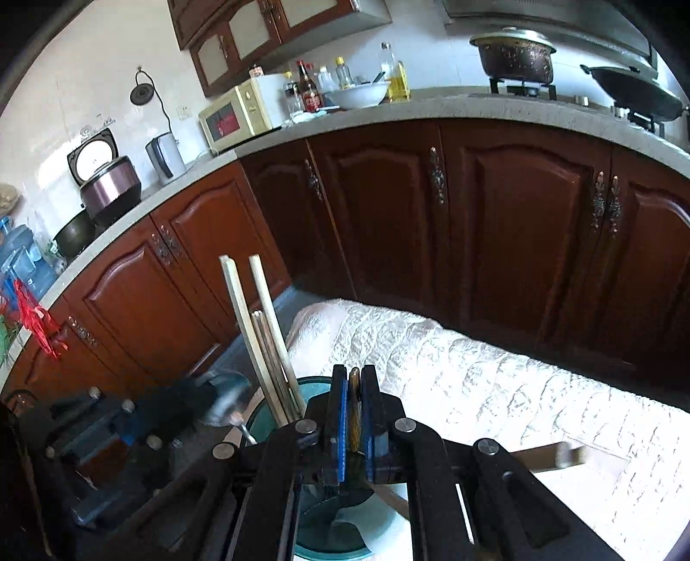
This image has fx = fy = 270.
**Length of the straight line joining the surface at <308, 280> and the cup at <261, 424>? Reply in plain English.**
Roughly 43.9 inches.

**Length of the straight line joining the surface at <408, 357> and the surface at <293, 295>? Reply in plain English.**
Roughly 44.4 inches.

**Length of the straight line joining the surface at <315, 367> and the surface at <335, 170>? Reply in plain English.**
Roughly 24.6 inches.

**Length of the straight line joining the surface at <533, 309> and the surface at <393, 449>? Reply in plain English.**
Roughly 30.5 inches.

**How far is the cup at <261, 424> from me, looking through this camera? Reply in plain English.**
Maybe 6.2 inches.

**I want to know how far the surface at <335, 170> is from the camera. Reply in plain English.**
Looks like 28.4 inches.

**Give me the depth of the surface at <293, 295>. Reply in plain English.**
53.1 inches from the camera.

